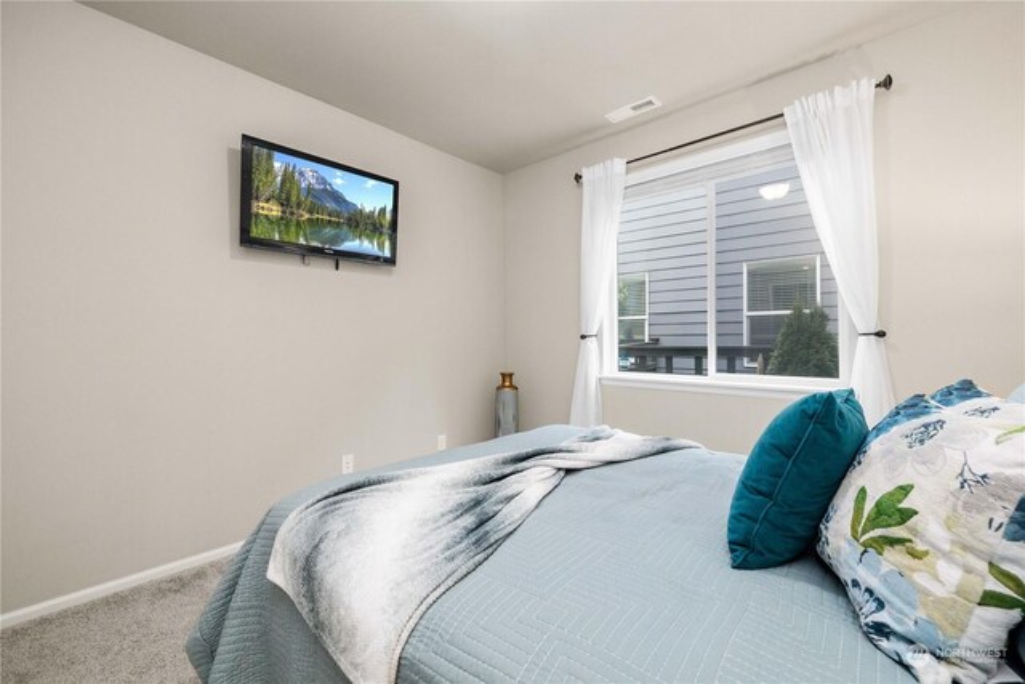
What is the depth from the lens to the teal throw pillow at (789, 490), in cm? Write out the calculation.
Edge pixels: (836, 390), (748, 570)
Real span parallel to the image plane ≈ 42.4 cm
Span in the image = √((836 − 748)² + (570 − 390)²) = 200 px
Focal length ≈ 460 px
Distance from the camera = focal length × real span / span in the image = 460 × 42.4 / 200 = 97.5 cm
